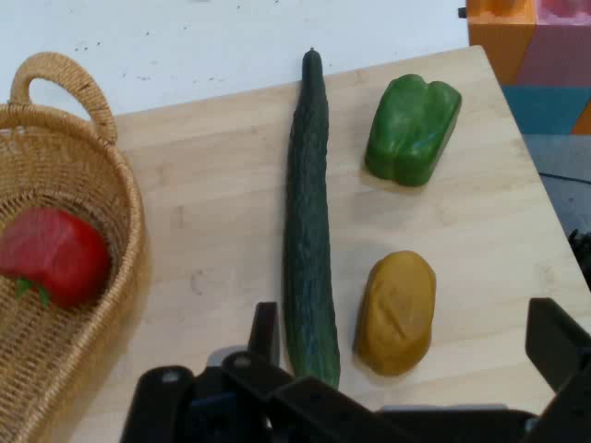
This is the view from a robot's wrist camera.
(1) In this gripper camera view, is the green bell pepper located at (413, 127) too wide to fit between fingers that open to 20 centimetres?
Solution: Nope
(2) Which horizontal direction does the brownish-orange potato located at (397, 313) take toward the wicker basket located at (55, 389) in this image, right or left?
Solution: Left
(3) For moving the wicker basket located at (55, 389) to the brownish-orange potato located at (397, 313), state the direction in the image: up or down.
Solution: Up
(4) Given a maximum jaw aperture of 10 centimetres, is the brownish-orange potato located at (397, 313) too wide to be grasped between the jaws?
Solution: Nope
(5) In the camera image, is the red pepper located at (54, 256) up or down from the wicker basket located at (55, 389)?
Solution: Up
